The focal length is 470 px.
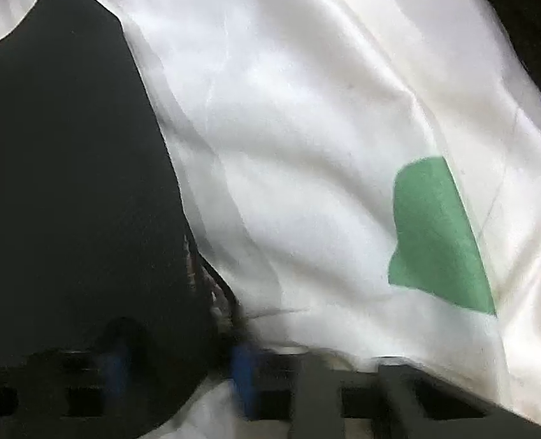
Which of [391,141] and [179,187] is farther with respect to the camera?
[179,187]

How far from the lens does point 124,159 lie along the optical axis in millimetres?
174

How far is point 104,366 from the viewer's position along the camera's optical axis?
9.4 cm

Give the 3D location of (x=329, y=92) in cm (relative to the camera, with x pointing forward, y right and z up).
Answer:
(14.9, 2.0, 4.0)

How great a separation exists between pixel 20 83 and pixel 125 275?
0.406 feet

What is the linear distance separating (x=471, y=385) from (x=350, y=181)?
0.221 feet

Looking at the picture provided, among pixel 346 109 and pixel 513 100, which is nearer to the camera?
pixel 513 100

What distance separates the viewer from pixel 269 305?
0.153 m

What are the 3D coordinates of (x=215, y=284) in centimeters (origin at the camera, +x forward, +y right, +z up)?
(15.3, -1.8, -2.1)

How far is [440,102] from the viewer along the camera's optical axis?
131mm

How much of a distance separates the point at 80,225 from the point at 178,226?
1.77 inches

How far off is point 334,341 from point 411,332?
0.025 m

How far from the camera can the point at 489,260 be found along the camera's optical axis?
0.378 ft

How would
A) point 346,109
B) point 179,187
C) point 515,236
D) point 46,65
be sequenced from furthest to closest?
point 46,65 > point 179,187 > point 346,109 > point 515,236

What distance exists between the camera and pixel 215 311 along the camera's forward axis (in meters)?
0.148

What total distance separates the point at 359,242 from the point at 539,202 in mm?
54

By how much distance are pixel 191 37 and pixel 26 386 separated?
161 mm

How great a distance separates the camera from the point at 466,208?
12.1 cm

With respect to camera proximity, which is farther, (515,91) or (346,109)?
(346,109)

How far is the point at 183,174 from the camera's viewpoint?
17.3 cm

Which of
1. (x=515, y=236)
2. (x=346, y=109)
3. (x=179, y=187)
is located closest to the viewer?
(x=515, y=236)

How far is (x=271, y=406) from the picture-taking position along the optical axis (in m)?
0.094

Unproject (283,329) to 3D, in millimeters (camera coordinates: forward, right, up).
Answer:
(149, 5, -35)
